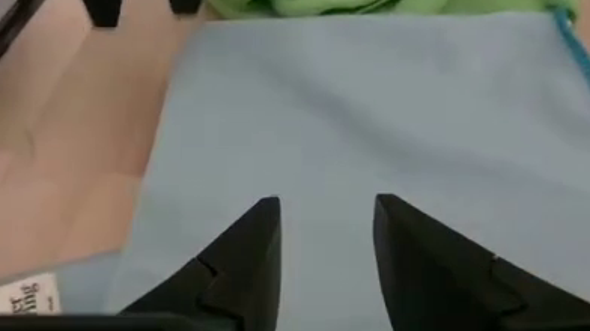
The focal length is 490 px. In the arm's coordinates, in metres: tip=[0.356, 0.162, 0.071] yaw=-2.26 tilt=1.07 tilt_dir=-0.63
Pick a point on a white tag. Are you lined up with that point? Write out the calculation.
White tag: pixel (27, 295)
Where the gripper would land if it went straight down: (330, 325)
Gap right in the picture ≈ -0.102 m
Gap up in the picture ≈ 0.006 m
Picture right, in the arm's axes = (cos(yaw), sin(yaw)) = (cos(-2.26), sin(-2.26)) = (-0.636, -0.772)
Picture up, in the arm's axes = (-sin(yaw), cos(yaw)) = (0.772, -0.636)
Move = gap right × picture right + gap up × picture up = -0.102 × (-0.636, -0.772) + 0.006 × (0.772, -0.636) = (0.070, 0.075) m
Target = tip + move = (0.356, 0.162) + (0.070, 0.075) = (0.426, 0.237) m
Length of the move = √(0.070² + 0.075²) = 0.103 m
Lined up (within 0.02 m)? 0.103 ≥ 0.02, so no
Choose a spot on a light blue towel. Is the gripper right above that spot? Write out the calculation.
Light blue towel: pixel (446, 112)
Where the gripper would land if it went straight down: (330, 325)
Gap right in the picture ≈ 0.059 m
Gap up in the picture ≈ 0.095 m
Picture right, in the arm's axes = (cos(yaw), sin(yaw)) = (cos(-2.26), sin(-2.26)) = (-0.636, -0.772)
Picture up, in the arm's axes = (-sin(yaw), cos(yaw)) = (0.772, -0.636)
Move = gap right × picture right + gap up × picture up = 0.059 × (-0.636, -0.772) + 0.095 × (0.772, -0.636) = (0.036, -0.106) m
Target = tip + move = (0.356, 0.162) + (0.036, -0.106) = (0.392, 0.056) m
Length of the move = √(0.036² + (-0.106)²) = 0.112 m
Lined up (within 0.02 m)? 0.112 ≥ 0.02, so no
